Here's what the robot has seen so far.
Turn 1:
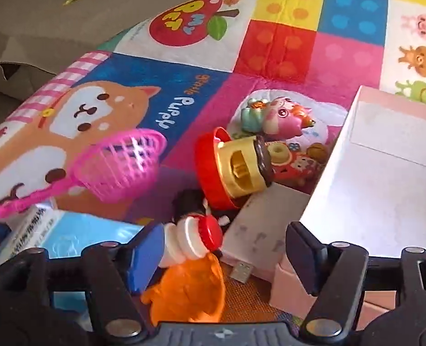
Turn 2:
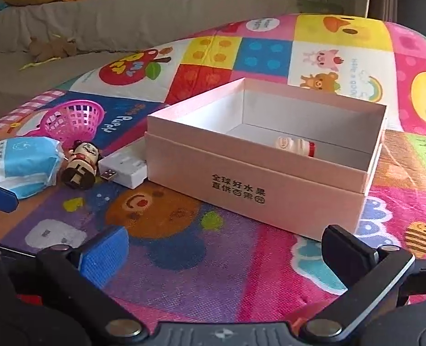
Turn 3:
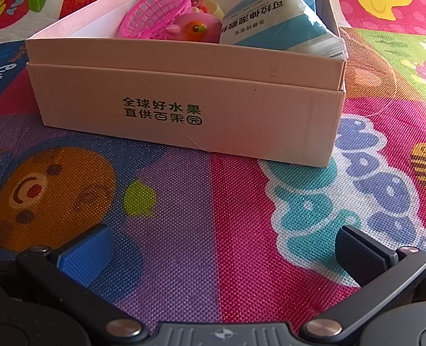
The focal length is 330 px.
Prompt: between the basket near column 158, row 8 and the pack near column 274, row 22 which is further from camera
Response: the basket

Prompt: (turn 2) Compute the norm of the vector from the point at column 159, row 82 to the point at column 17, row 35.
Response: 1605 millimetres

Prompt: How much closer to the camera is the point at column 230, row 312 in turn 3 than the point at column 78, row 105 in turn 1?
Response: 267 millimetres

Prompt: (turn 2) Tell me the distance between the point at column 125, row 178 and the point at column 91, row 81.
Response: 367 millimetres

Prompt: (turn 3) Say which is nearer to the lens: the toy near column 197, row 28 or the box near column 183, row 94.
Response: the box

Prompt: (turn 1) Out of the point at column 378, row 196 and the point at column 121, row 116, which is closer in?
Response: the point at column 378, row 196

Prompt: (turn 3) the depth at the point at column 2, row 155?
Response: 204 millimetres

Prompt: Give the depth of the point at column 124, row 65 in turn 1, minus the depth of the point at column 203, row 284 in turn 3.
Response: 326 millimetres

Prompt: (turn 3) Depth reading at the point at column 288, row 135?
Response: 180 millimetres

